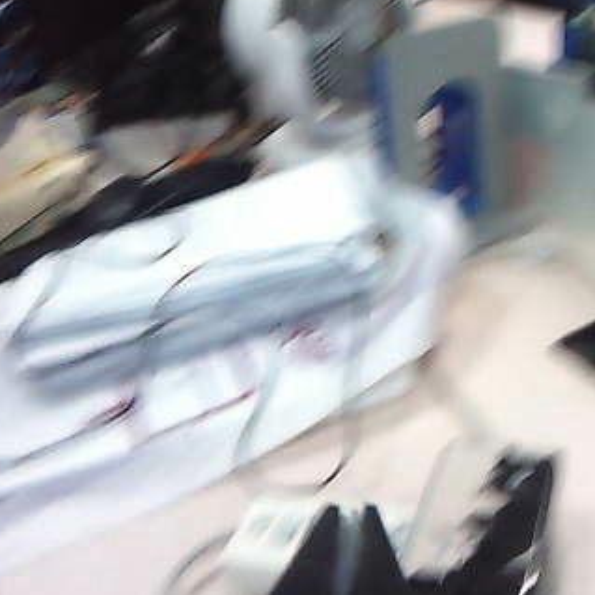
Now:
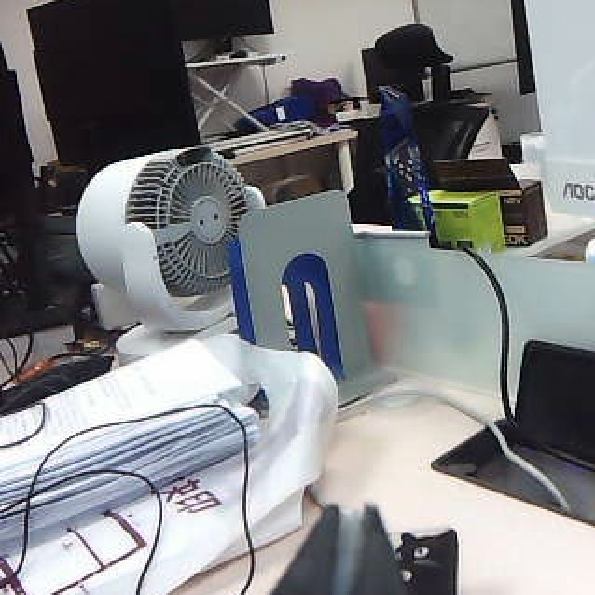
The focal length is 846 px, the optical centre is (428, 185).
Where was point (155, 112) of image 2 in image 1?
out of view
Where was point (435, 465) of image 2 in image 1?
[561, 342]
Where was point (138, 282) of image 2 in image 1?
[285, 89]
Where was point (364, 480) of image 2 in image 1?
[482, 348]
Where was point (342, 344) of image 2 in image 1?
[482, 180]
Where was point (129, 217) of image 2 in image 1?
[279, 16]
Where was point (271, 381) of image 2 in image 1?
[400, 222]
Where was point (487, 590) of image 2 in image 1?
[587, 516]
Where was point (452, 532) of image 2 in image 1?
[555, 458]
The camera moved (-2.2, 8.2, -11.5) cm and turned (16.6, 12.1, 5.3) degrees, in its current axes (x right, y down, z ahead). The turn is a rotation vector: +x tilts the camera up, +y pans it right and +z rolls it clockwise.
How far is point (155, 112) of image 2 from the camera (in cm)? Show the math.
Match in image 1: out of view, so can't triangulate
Estimated depth ≈ 178.2 cm
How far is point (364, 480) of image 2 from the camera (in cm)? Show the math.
Match in image 1: (482, 348)
Lens distortion: small
Without the rotation = (482, 348) rotated by (-16.6, -12.1, -5.3) degrees = (326, 631)
Shift in y = 631 − 480 = 151 px
Pixels from centre = 631 − 185 = 446 px
Depth = (focal length × move down − pixels from centre × move ahead) / shift = (846 × 8.2 − 446 × (-11.5)) / 151 = (6937.2 − (-5129)) / 151 = 12066.2 / 151 = 79.9 cm
